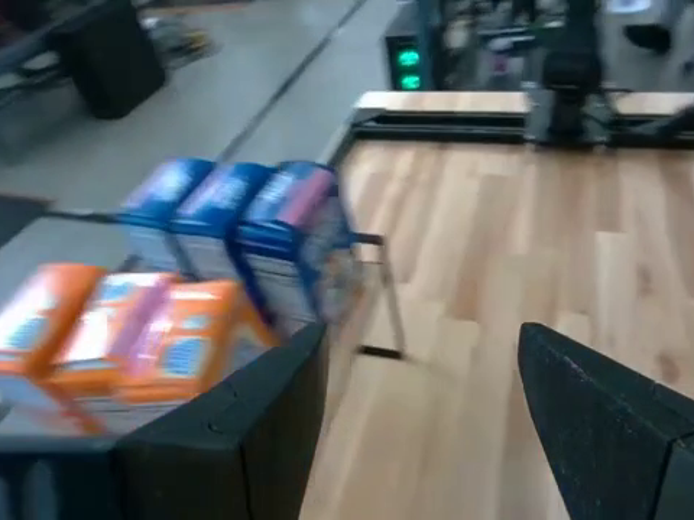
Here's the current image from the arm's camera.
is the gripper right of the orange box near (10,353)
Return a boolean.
True
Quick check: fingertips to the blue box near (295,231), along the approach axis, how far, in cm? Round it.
The blue box near (295,231): 18 cm.
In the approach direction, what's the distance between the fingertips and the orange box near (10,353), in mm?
Around 107 mm forward.
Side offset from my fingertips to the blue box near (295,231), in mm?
My estimate is 66 mm to the left.
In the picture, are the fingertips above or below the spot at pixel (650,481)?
The fingertips appear above the spot at pixel (650,481) in the picture.
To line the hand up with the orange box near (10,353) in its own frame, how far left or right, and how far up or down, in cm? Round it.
Move 20 cm to the left and 7 cm down.
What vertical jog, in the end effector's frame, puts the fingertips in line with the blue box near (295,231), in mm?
The TCP, moving up or down in the gripper's own frame to center on the blue box near (295,231), needs to go 23 mm down.
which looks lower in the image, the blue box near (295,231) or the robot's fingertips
The robot's fingertips are lower in the image.
